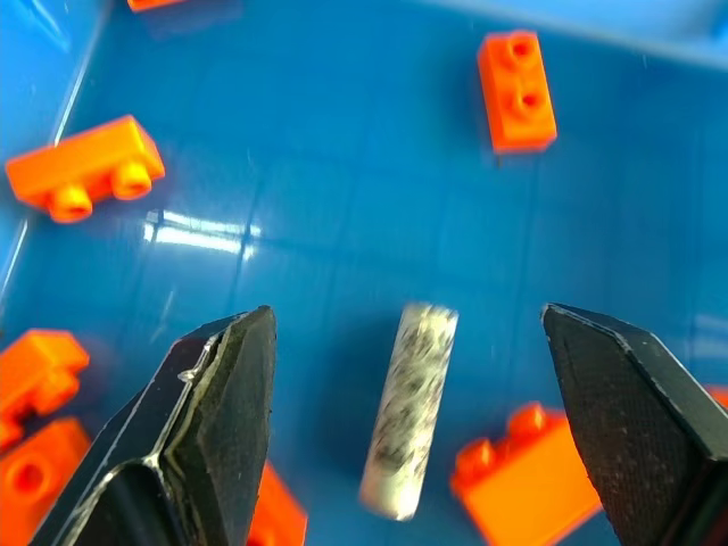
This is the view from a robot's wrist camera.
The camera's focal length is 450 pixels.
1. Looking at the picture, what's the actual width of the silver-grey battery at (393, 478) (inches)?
0.5 in
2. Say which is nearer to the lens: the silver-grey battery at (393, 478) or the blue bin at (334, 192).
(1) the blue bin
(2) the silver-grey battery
2
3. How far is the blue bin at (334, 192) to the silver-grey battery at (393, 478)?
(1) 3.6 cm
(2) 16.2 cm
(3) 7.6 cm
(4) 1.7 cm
3
